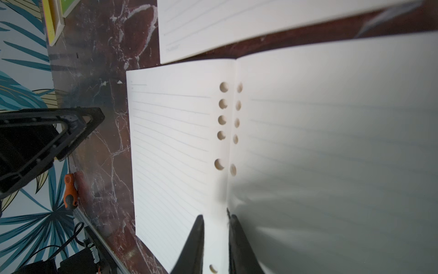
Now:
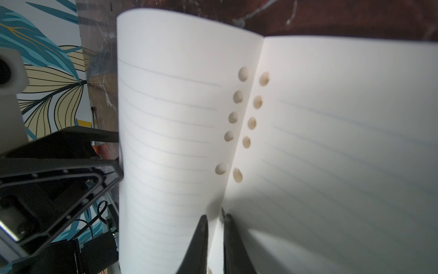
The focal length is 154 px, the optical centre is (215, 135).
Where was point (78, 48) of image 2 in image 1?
[51, 90]
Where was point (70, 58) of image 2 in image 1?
[43, 100]
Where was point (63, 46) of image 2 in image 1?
[36, 90]
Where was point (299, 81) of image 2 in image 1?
[157, 79]
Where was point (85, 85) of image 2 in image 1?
hidden
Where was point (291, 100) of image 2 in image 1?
[157, 88]
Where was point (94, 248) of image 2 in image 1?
[71, 265]
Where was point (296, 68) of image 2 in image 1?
[156, 74]
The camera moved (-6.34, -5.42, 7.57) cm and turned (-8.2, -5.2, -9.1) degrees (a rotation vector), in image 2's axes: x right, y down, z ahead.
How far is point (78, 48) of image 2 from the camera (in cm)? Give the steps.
Same point in image 1: (51, 90)
Lens distortion: small, but non-square pixels can throw off triangulation
Depth by eye ≈ 45.1 cm
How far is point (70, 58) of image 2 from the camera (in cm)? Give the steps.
Same point in image 1: (43, 100)
Lens distortion: small, but non-square pixels can throw off triangulation
Depth by eye ≈ 44.5 cm
